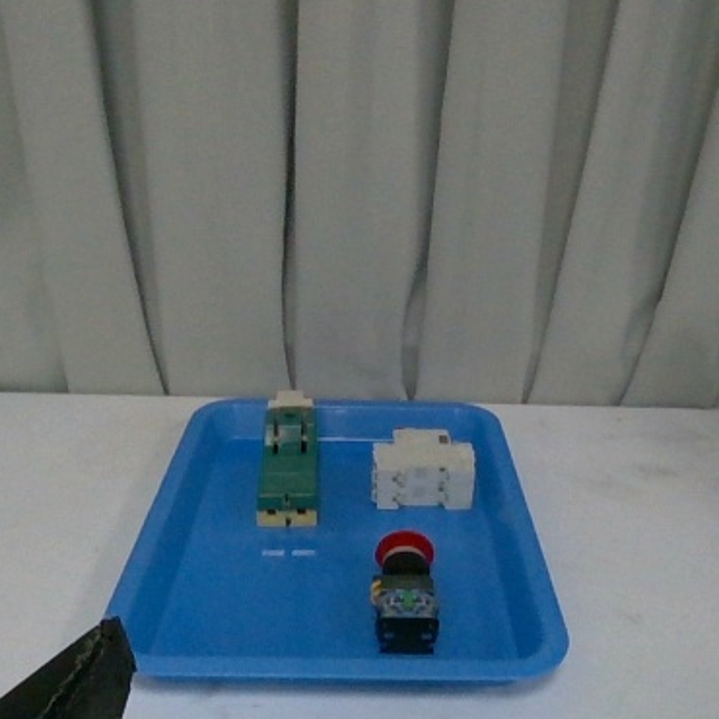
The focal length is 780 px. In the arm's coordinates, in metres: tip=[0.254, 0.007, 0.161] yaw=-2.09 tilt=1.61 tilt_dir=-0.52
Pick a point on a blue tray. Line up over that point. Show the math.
Blue tray: pixel (222, 597)
Where the gripper would land: below the picture
Error right in the picture: about -0.095 m
Error up in the picture: about 0.329 m
Picture right, in the arm's axes = (cos(yaw), sin(yaw)) = (cos(-2.09), sin(-2.09)) = (-0.496, -0.868)
Picture up, in the arm's axes = (-sin(yaw), cos(yaw)) = (0.868, -0.496)
Move = error right * picture right + error up * picture up = -0.095 * (-0.496, -0.868) + 0.329 * (0.868, -0.496) = (0.333, -0.081) m
Goal = tip + move = (0.254, 0.007) + (0.333, -0.081) = (0.587, -0.074) m
Distance to move = sqrt(0.333^2 + (-0.081)^2) = 0.343 m
Lined up before moving (within 0.02 m)? 0.343 >= 0.02, so no
